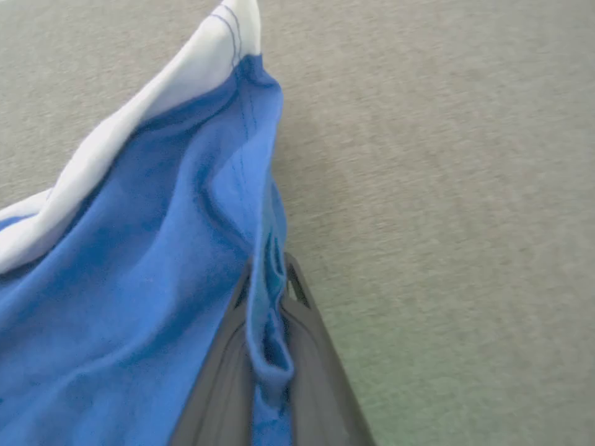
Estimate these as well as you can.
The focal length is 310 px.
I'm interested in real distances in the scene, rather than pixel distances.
Kindly provide the distance between the spot at pixel x=72, y=271 and the spot at pixel x=87, y=261.
6 mm
Which of these is closer to the viewer: the spot at pixel x=49, y=151 or the spot at pixel x=72, y=271?
(A) the spot at pixel x=72, y=271
(B) the spot at pixel x=49, y=151
A
If I drew a straight line from the spot at pixel x=49, y=151 to the spot at pixel x=464, y=210, how long would it be?
(A) 117 mm
(B) 199 mm
B
Looking at this photo, what's the depth of the spot at pixel x=434, y=142?
(A) 262 mm
(B) 145 mm
B
